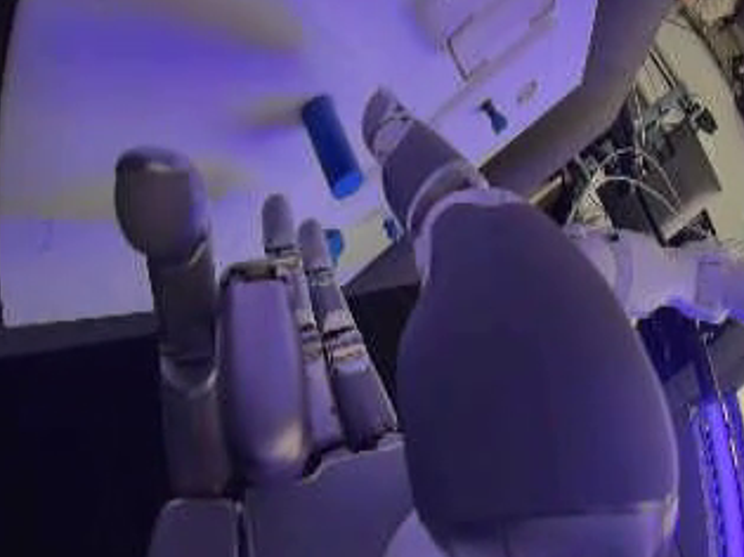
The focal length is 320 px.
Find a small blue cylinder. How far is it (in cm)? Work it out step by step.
Location: (334, 154)
Endpoints: (313, 100), (351, 194)
Apparent size = √((351 - 313)² + (194 - 100)²) = 101 px
Physical size ≈ 4.1 cm
Distance = focal length · physical size / apparent size = 320 · 4.1 / 101 = 13.0 cm
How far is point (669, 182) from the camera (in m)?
1.214
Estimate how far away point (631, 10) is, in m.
0.239
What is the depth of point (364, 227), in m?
0.325
